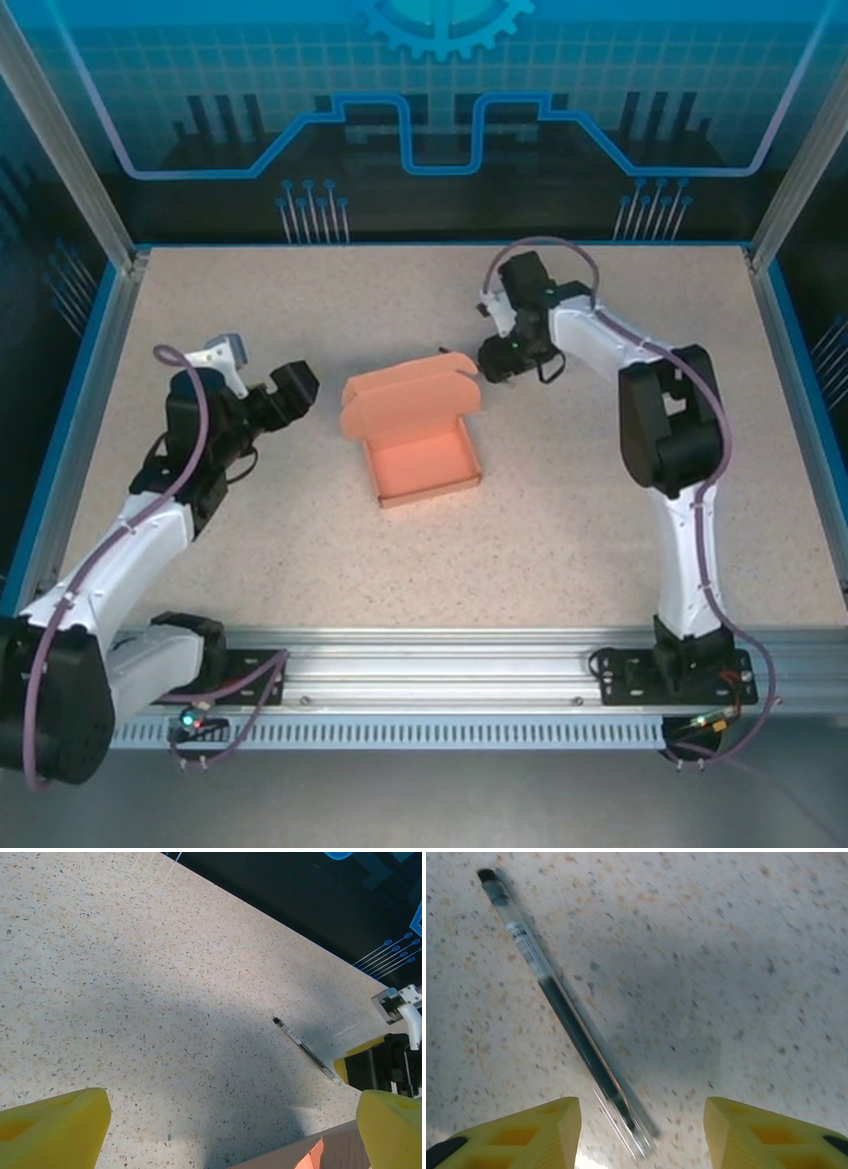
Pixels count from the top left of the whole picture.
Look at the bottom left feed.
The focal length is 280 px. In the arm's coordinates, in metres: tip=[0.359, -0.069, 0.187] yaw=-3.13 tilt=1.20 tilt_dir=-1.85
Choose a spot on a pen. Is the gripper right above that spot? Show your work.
Pen: at (306, 1050)
Spot straight below the gripper: (95, 1156)
Gap right in the picture ≈ 0.254 m
Gap up in the picture ≈ 0.160 m
Picture right, in the arm's axes = (cos(yaw), sin(yaw)) = (cos(-3.13), sin(-3.13)) = (-1.000, -0.012)
Picture up, in the arm's axes = (-sin(yaw), cos(yaw)) = (0.012, -1.000)
Move = gap right · picture right + gap up · picture up = 0.254 · (-1.000, -0.012) + 0.160 · (0.012, -1.000) = (-0.252, -0.163) m
Goal = tip + move = (0.359, -0.069) + (-0.252, -0.163) = (0.107, -0.232) m
Length of the move = √((-0.252)² + (-0.163)²) = 0.300 m
Lined up (within 0.02 m)? 0.300 ≥ 0.02, so no
